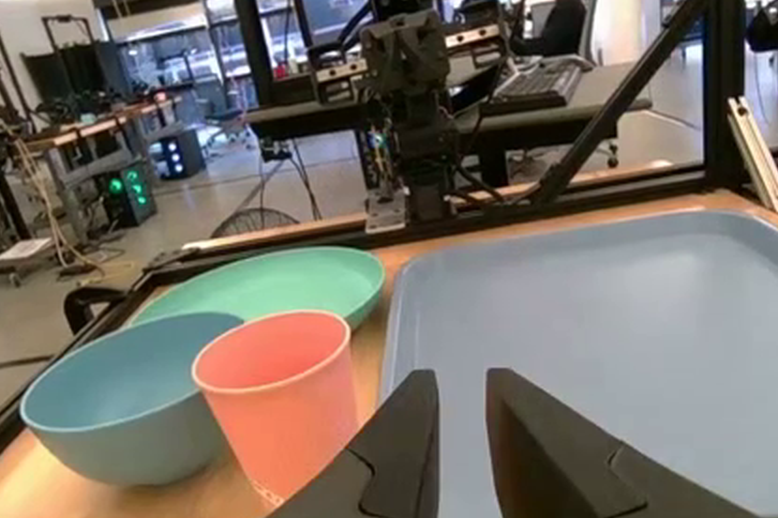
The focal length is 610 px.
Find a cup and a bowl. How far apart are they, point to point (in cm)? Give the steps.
Cup: pixel (263, 361), depth ≈ 34.6 cm
Bowl: pixel (134, 436), depth ≈ 34.3 cm
Difference in the image plane ≈ 8.4 cm
Depth difference = 34.6 - 34.3 = 0.3 cm
Total distance = √(difference in the image plane² + depth difference²) = √(8.4² + 0.3²) = 8.4 cm
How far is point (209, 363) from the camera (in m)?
0.325
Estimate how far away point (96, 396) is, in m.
0.438
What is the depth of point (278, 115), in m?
1.233
